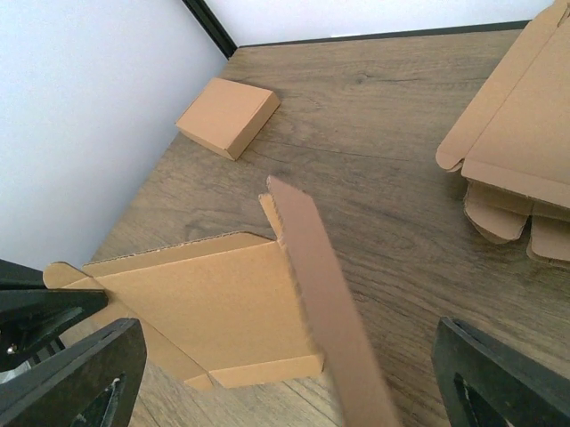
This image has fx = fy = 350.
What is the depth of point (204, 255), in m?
0.221
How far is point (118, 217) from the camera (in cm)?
77.4
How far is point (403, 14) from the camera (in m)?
0.555
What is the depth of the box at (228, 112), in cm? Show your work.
Real span: about 14.1 cm
Edges: (203, 145), (249, 85)
Span in the image = sqrt((249 - 203)^2 + (145 - 85)^2) = 76 px
Depth = focal length * real span / span in the image = 350 * 14.1 / 76 = 64.9 cm
